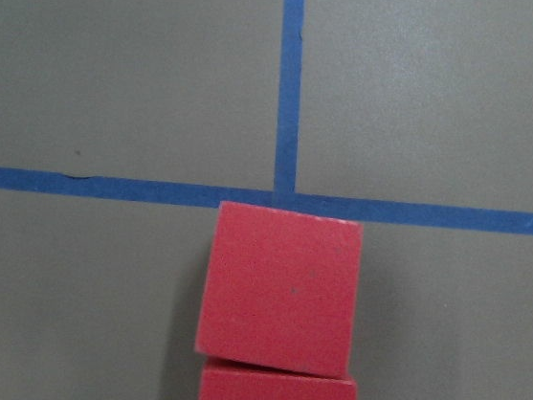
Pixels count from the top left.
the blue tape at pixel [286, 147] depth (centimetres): 20.5
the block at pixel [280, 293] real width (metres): 0.049
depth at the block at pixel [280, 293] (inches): 5.8
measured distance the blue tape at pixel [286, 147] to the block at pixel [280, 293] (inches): 3.2
